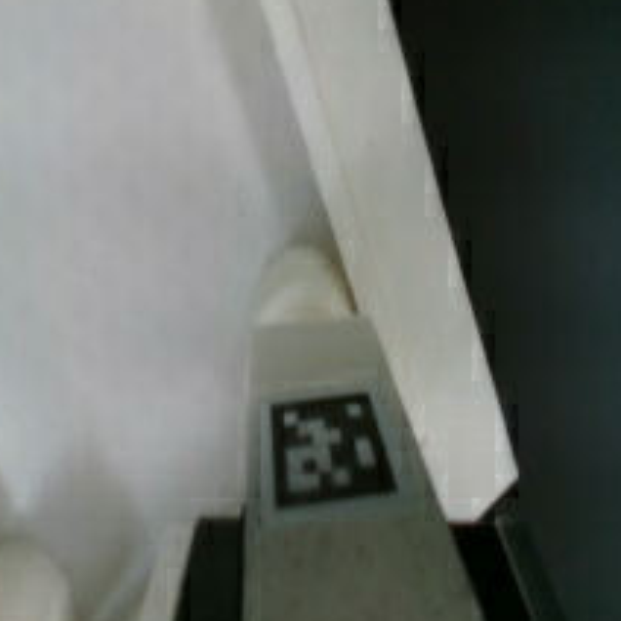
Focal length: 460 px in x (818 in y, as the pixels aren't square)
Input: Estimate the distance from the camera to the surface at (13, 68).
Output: 136 millimeters
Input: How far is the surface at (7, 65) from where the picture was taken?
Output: 136 millimeters
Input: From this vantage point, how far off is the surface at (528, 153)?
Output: 147 millimeters
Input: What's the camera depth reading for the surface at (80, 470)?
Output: 157 millimeters
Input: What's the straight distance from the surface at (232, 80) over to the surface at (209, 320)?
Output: 43 millimeters
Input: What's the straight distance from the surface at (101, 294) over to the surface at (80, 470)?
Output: 36 millimeters
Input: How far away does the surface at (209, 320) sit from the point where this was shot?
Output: 150 millimeters
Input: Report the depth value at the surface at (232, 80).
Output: 139 millimeters
